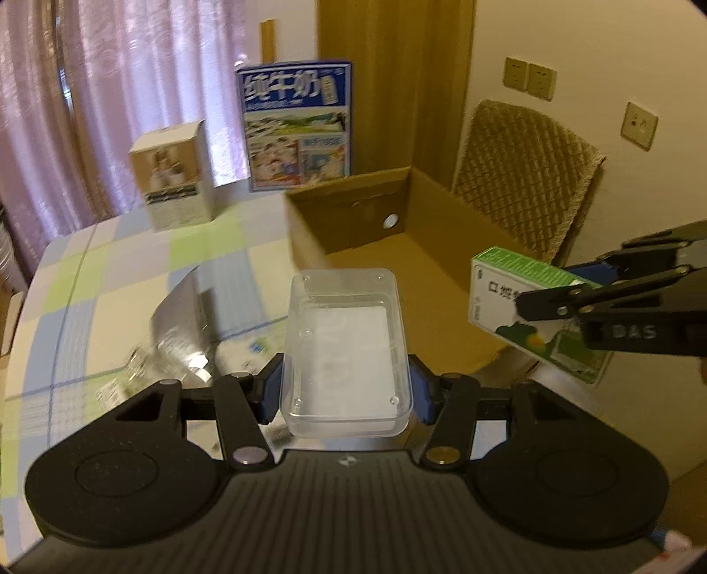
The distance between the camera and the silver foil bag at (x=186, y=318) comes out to 36.5 cm.
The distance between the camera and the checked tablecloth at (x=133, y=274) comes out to 49.5 cm.
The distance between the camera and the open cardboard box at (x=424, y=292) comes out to 47.3 cm.
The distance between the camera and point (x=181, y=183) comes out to 53.5 cm.
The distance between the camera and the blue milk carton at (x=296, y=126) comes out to 60.3 cm.
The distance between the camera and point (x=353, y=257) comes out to 52.7 cm.
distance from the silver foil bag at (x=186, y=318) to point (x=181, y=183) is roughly 30.4 cm
